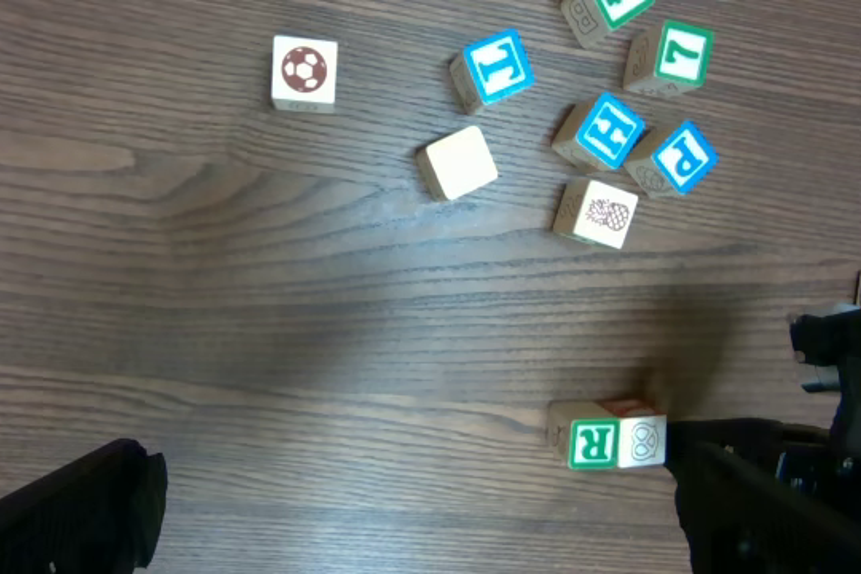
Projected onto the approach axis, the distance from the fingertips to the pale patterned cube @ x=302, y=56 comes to 200 millimetres.
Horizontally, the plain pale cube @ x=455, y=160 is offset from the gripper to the right.
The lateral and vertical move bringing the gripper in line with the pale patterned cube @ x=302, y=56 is 47 millimetres to the left and 63 millimetres up.
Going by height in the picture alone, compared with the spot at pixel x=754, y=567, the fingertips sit higher.
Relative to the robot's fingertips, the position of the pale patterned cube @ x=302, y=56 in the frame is higher.
